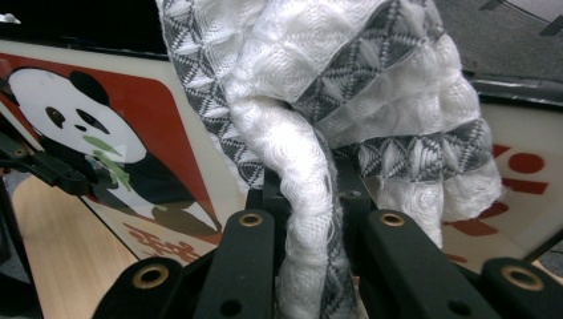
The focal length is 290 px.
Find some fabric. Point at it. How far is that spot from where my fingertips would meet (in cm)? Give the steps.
Where the fingertips would meet: pixel (303, 176), depth ≈ 11.2 cm
Fabric: pixel (318, 79), depth ≈ 6.9 cm
Ahead = object depth − fingertip depth = 6.9 − 11.2 = -4.3 cm
Right of the fingertips ≈ 0.0 cm
Down from the fingertips ≈ -2.6 cm
Total distance = √(ahead² + right² + down²) = √((-4.3)² + 0.0² + (-2.6)²) = 5.0 cm
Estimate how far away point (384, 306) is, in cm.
6.3
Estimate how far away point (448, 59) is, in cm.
6.6
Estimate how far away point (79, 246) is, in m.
0.398
